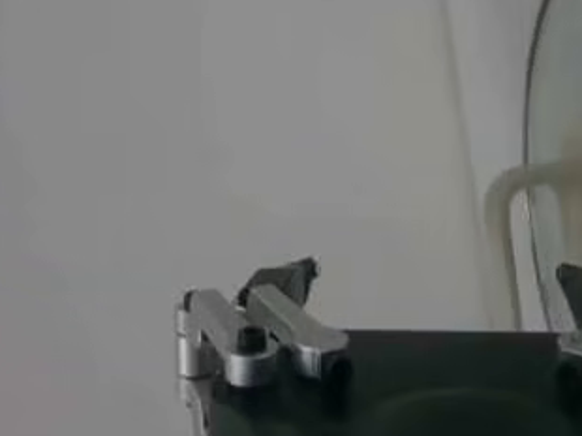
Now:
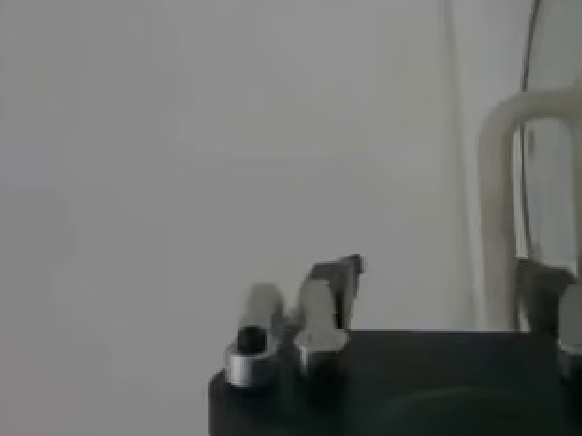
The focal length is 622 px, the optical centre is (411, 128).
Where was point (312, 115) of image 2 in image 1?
[339, 165]
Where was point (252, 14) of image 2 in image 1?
[279, 78]
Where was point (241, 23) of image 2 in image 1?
[269, 87]
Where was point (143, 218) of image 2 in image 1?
[194, 271]
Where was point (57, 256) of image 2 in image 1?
[119, 311]
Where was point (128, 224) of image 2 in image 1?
[180, 277]
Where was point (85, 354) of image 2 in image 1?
[149, 398]
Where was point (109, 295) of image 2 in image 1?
[168, 343]
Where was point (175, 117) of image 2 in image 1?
[216, 177]
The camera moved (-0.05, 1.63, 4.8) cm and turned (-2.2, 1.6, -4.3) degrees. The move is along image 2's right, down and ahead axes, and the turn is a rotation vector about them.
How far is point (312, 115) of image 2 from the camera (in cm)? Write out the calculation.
Match in image 1: (339, 165)
Lens distortion: small
Corrected for the turn = (339, 165) rotated by (2.2, -1.6, 4.3) degrees = (320, 135)
Shift in y = 135 - 115 = 20 px
Pixels from centre = 135 - 128 = 7 px
Depth = (focal length * move down - pixels from centre * move ahead) / shift = (622 * 1.63 - 7 * 4.8) / 20 = (1013.86 - 33.6) / 20 = 980.26 / 20 = 49.0 cm
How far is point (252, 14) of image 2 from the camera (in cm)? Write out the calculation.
Match in image 1: (279, 78)
Lens distortion: small
Corrected for the turn = (279, 78) rotated by (2.2, -1.6, 4.3) degrees = (265, 43)
Shift in y = 43 - 14 = 29 px
Pixels from centre = 43 - 128 = -85 px
Depth = (focal length * move down - pixels from centre * move ahead) / shift = (622 * 1.63 - (-85) * 4.8) / 29 = (1013.86 - (-408)) / 29 = 1421.86 / 29 = 49.0 cm
